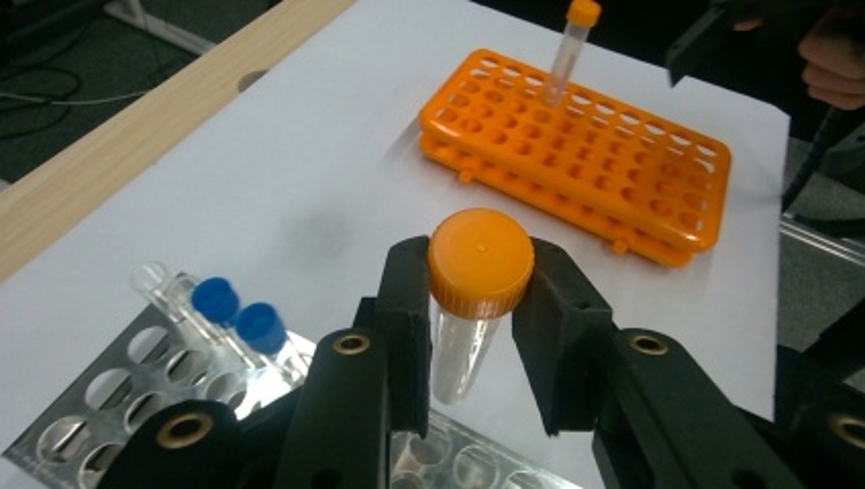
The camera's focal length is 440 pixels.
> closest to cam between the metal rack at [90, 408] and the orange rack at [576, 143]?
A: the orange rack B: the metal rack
B
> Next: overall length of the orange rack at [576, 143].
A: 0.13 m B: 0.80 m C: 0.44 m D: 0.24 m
D
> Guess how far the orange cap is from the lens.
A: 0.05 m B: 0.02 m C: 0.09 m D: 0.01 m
C
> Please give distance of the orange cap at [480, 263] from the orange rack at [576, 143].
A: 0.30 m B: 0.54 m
A
